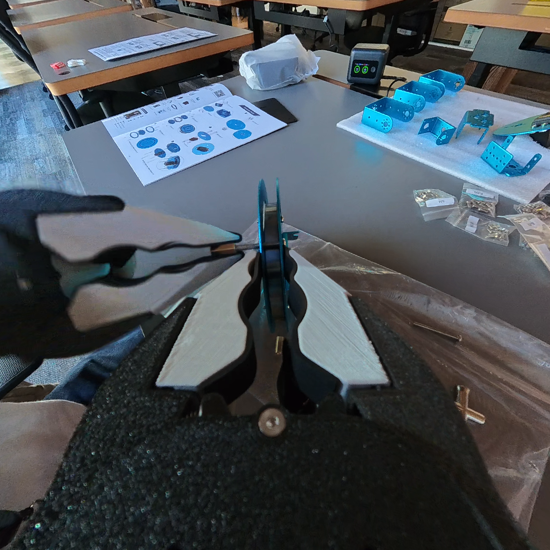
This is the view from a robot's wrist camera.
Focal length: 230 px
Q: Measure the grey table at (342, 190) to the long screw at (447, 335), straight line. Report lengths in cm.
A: Close to 22.0 cm.
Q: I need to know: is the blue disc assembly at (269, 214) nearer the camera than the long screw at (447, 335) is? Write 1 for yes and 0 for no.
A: 1
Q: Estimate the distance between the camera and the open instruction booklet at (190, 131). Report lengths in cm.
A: The open instruction booklet at (190, 131) sits about 45.5 cm away.
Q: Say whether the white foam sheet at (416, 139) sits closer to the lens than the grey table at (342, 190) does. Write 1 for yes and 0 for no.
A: 0
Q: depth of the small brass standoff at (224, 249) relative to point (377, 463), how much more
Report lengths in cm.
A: The gap is 10.1 cm.
